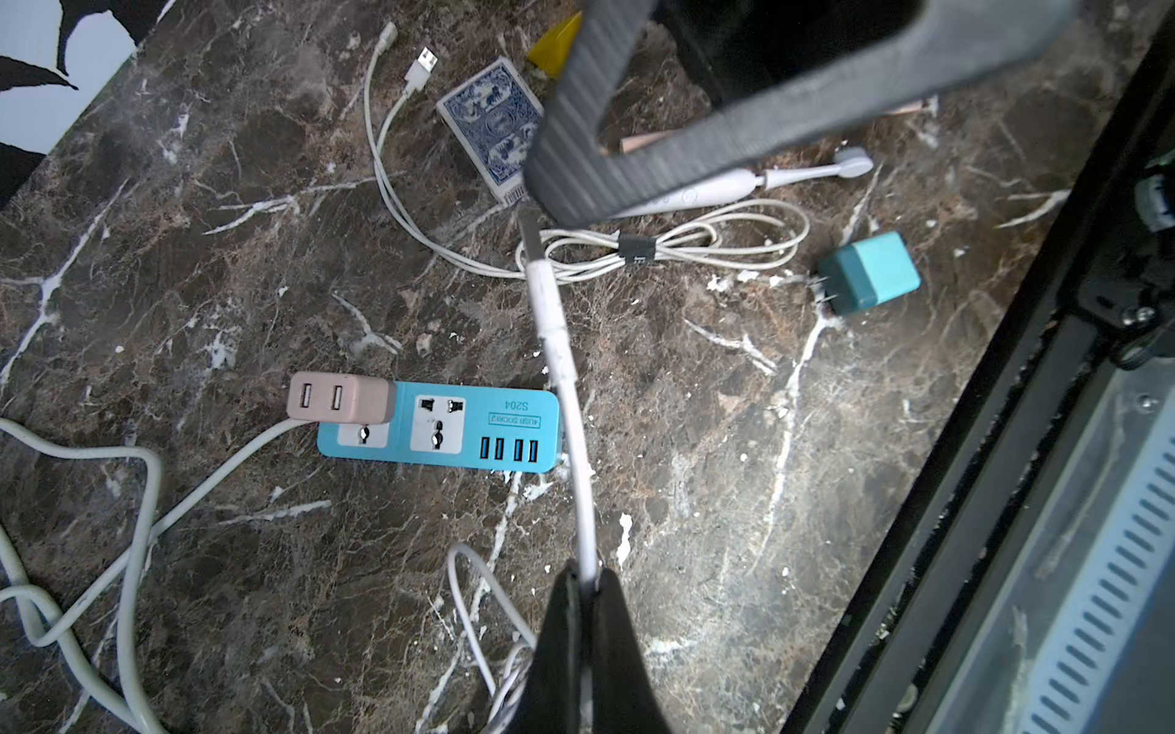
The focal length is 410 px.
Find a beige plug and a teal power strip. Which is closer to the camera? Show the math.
Beige plug: pixel (328, 396), depth ≈ 22.7 cm
Teal power strip: pixel (496, 429), depth ≈ 26.4 cm
Comparison: 22.7 < 26.4
Answer: beige plug
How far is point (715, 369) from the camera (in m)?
0.290
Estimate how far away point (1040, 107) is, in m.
0.304
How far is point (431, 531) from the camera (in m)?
0.286
